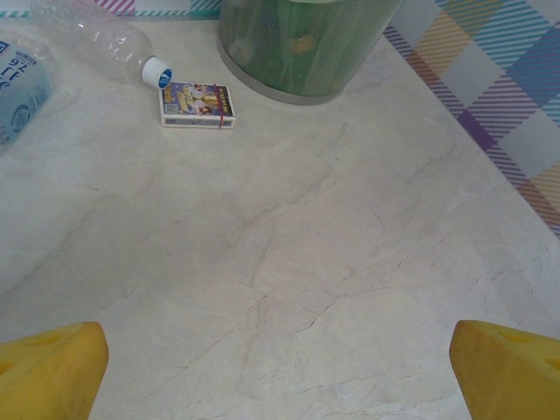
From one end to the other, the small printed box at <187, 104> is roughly 0.085 m.
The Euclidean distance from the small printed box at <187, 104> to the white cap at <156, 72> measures 0.048 m.
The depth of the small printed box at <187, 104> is 0.407 m.
